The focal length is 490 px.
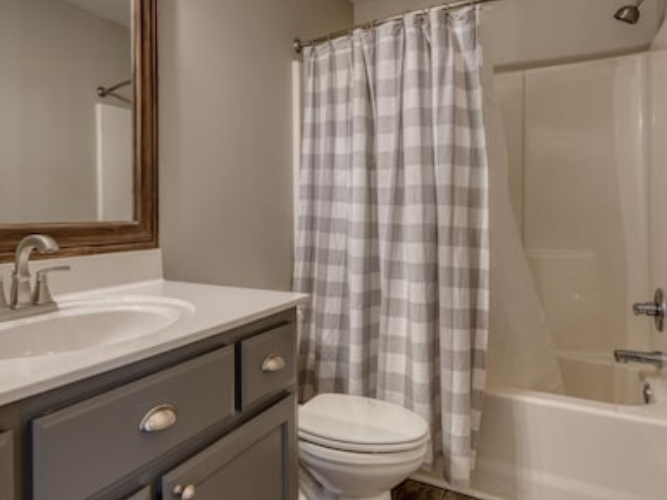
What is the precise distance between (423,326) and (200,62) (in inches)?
49.4

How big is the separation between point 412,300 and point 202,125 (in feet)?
3.32

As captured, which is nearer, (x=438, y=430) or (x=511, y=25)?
(x=438, y=430)

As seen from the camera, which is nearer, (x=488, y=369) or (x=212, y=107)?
(x=212, y=107)

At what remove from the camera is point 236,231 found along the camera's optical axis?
188 cm

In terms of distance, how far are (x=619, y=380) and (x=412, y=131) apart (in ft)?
5.38

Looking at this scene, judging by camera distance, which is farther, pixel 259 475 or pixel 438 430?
pixel 438 430

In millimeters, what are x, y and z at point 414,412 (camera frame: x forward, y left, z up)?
(1847, -275, -574)

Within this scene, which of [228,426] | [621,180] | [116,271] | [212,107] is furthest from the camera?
[621,180]

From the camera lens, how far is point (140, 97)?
1.40 m

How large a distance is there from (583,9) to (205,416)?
8.23 feet

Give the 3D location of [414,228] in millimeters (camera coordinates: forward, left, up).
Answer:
(1892, -292, 87)

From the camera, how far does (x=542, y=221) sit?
2.69m

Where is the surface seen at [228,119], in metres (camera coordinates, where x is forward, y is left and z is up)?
(1.80, 0.41, 0.50)

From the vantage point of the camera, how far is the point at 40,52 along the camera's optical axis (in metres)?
1.15

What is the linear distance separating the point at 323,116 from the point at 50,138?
1.18 m

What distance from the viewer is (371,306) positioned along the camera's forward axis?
6.79 feet

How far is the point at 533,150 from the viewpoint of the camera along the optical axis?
105 inches

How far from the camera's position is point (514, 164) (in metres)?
2.72

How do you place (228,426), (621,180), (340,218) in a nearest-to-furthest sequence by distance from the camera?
(228,426) < (340,218) < (621,180)

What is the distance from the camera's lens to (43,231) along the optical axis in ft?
3.79

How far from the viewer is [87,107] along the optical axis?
4.18 feet

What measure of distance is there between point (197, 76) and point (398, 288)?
1099 mm
